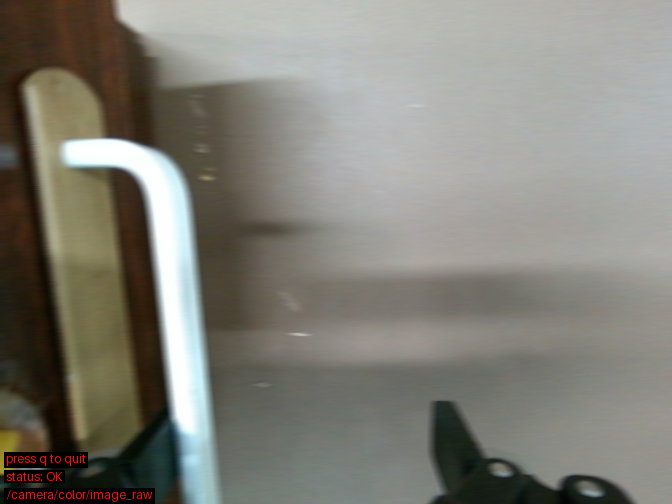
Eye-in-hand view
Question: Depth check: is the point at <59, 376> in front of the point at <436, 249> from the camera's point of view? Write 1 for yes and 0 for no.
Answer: 1

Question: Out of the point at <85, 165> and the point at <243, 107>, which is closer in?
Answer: the point at <85, 165>

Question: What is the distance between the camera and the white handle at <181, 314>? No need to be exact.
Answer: 0.12 m

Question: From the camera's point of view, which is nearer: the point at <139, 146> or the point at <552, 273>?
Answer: the point at <139, 146>

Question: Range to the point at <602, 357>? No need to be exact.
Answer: 0.26 m

